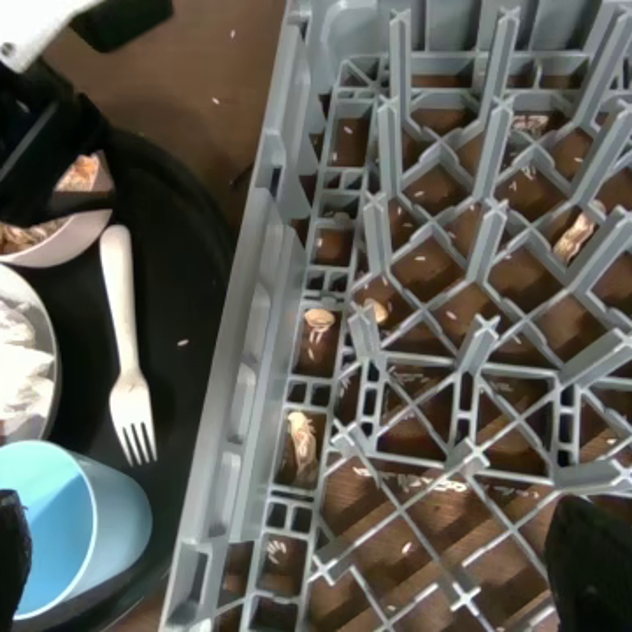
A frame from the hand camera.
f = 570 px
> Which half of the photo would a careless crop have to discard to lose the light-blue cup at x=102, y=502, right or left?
left
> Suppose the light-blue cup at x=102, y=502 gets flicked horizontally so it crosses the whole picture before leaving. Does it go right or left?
right
